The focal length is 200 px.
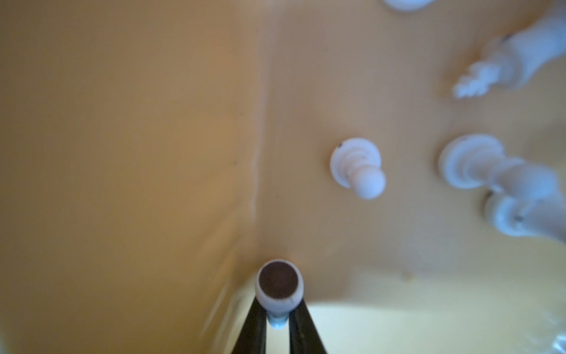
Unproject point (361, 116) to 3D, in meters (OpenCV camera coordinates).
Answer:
(0.027, -0.021, 0.064)

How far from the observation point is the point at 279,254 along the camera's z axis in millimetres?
87

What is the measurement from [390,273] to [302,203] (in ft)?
0.153

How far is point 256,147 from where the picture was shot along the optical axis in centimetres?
7.1

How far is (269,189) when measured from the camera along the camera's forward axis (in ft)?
0.251

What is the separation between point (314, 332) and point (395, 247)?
43 mm

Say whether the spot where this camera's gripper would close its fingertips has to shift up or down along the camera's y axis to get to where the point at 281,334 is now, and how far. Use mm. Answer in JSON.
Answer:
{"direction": "down", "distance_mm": 22}

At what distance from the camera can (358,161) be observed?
63mm

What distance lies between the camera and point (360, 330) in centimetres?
9.6

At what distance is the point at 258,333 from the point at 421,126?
83 mm

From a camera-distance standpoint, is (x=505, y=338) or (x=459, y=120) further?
(x=505, y=338)

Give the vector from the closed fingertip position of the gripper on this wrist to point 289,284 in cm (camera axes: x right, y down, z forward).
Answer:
(0.6, -1.4, -1.5)

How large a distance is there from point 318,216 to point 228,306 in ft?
0.170

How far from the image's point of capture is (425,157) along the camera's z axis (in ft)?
0.214

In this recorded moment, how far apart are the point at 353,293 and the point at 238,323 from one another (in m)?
0.054

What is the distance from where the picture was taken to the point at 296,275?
0.081 m

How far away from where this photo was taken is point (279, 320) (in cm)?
8.2

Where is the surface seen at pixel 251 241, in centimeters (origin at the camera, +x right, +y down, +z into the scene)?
(-1.1, 2.2, 8.4)

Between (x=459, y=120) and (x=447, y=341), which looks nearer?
(x=459, y=120)

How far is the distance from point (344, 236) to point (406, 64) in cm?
5.8

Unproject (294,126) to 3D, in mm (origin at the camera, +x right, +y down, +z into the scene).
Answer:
(6, -19, 68)

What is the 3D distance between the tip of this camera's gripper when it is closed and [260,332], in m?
0.027

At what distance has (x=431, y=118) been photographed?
61 millimetres
